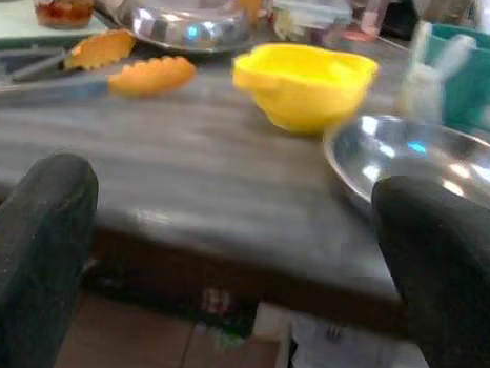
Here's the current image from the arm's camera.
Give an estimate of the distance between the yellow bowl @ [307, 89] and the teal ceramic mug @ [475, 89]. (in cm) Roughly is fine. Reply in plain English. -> The distance is about 14 cm.
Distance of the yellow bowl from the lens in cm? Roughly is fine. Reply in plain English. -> Around 33 cm.
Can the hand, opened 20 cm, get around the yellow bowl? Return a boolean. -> True
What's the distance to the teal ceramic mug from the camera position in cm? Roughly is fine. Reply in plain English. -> Depth: 34 cm.
